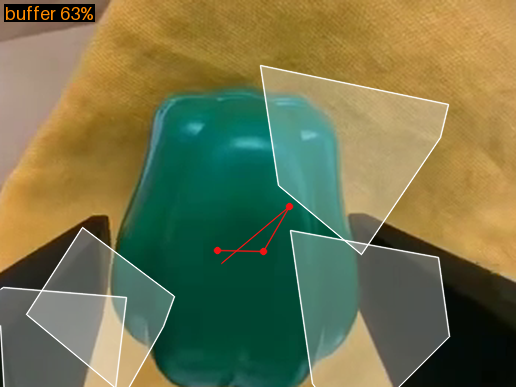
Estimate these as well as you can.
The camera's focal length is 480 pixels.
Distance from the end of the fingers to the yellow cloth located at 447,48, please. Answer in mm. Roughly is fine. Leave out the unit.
58
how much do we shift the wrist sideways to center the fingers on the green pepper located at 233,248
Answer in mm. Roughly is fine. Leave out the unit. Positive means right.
-3
